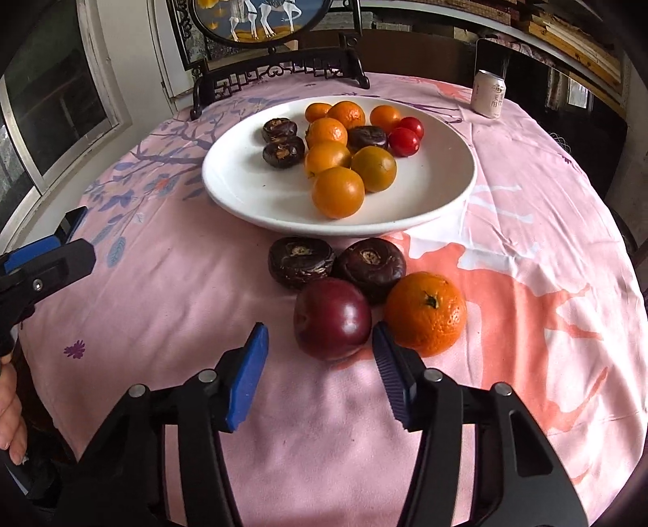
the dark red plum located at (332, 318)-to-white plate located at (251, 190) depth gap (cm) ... 10.0
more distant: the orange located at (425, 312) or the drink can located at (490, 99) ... drink can
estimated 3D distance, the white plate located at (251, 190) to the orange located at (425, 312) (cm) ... 17.4
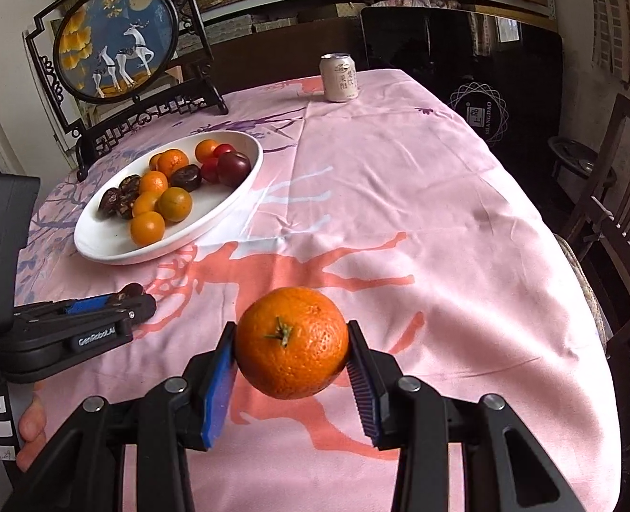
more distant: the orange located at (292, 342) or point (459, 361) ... point (459, 361)
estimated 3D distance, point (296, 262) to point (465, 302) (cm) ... 12.7
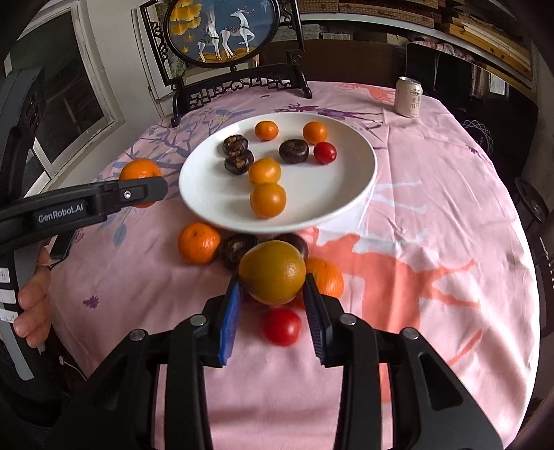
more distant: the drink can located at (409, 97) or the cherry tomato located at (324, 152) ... drink can
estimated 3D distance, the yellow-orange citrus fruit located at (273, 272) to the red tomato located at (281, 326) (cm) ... 6.0
